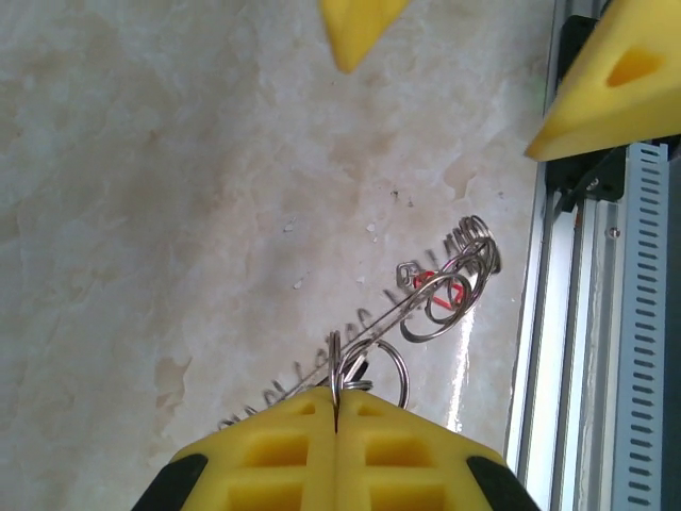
Query: How far off is the surface at [471, 118] from the surface at [624, 424]?
A. 19.9 cm
B. 30.2 cm
C. 45.8 cm
Result: B. 30.2 cm
Query: How far off is the surface at [162, 391] from the surface at [39, 451]?
A. 6.5 cm
B. 15.2 cm
C. 9.9 cm
D. 23.4 cm
Result: C. 9.9 cm
Query: How far off is the surface at [15, 134] from the surface at [288, 495]?
A. 28.6 cm
B. 70.8 cm
C. 45.0 cm
Result: C. 45.0 cm
Query: Depth to the surface at [39, 451], please.
A. 31.8 cm
B. 52.5 cm
Result: A. 31.8 cm
Query: How do the surface at [624, 424] and the surface at [288, 495] compare, which is closer to the camera?
A. the surface at [288, 495]
B. the surface at [624, 424]
Result: A. the surface at [288, 495]
Query: Is the surface at [471, 118] or is the surface at [162, 391] the farther one from the camera?
A. the surface at [162, 391]
B. the surface at [471, 118]
Result: B. the surface at [471, 118]
